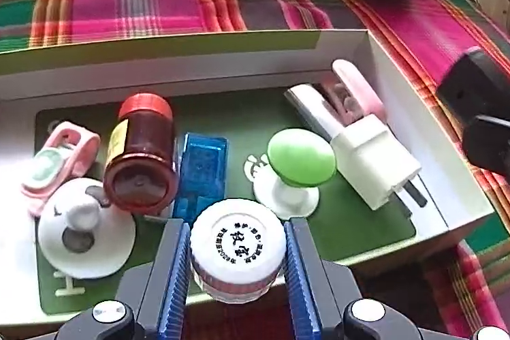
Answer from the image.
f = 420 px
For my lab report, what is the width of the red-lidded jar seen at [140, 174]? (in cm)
3 centimetres
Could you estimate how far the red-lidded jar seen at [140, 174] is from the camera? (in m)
0.16 metres
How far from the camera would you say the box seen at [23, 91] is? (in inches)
9 inches
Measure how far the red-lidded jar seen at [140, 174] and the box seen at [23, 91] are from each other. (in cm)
11 centimetres
